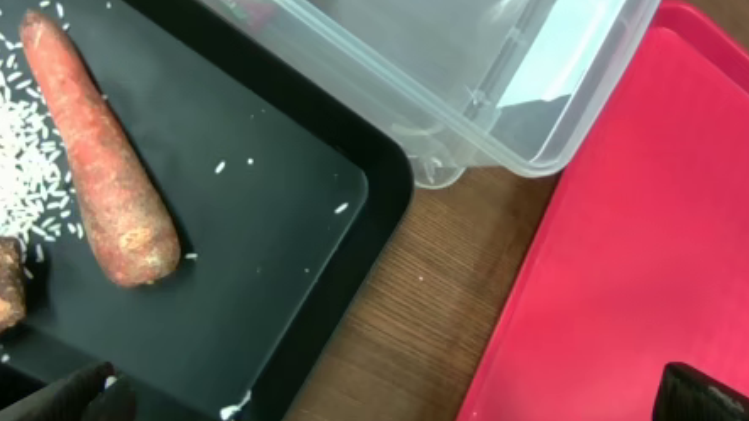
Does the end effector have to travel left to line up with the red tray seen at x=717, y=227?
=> No.
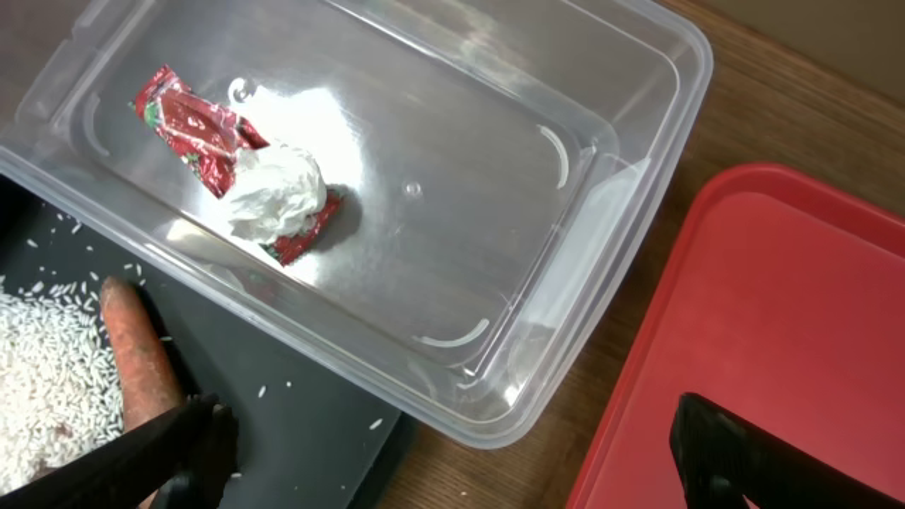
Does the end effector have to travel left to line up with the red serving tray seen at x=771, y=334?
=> No.
